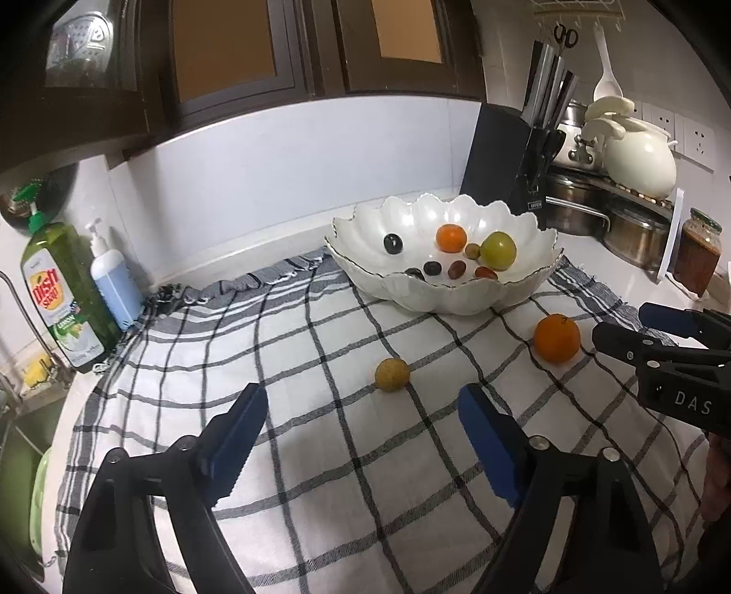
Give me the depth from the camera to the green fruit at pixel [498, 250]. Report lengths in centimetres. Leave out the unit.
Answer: 31.0
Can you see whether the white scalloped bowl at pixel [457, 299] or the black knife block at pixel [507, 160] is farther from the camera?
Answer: black knife block
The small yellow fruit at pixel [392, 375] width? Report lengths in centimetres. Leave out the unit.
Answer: 2.8
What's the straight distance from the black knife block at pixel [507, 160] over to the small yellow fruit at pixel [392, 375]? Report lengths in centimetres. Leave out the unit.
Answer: 35.9
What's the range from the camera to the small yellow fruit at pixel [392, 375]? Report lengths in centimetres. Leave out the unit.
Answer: 21.1
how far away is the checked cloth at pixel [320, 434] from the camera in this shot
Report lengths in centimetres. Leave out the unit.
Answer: 19.2
